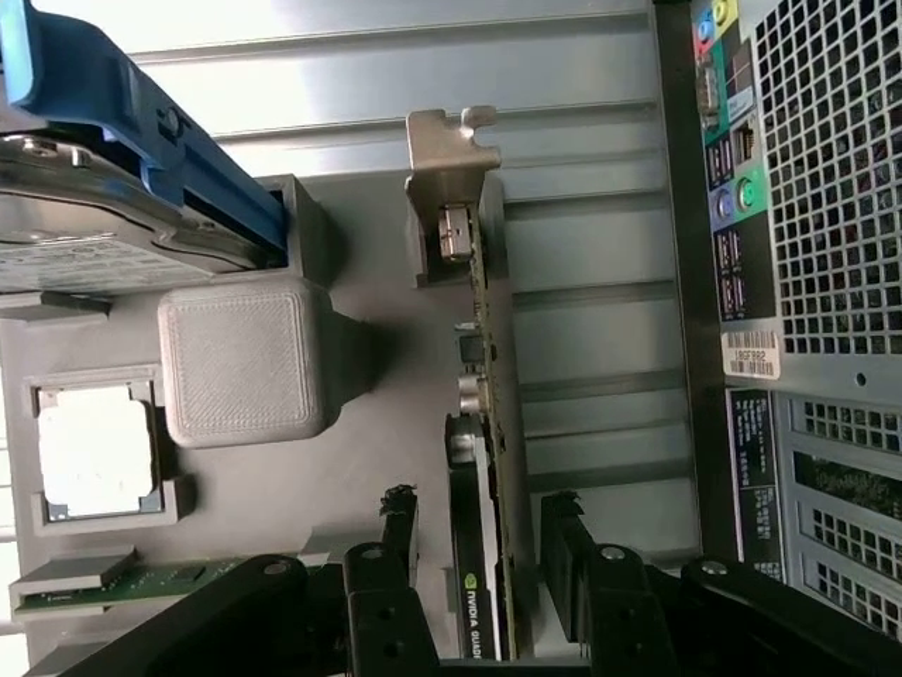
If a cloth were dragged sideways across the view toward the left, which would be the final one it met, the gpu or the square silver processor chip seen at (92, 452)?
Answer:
The square silver processor chip.
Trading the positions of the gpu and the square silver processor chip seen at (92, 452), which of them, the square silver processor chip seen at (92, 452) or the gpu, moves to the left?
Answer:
The gpu.
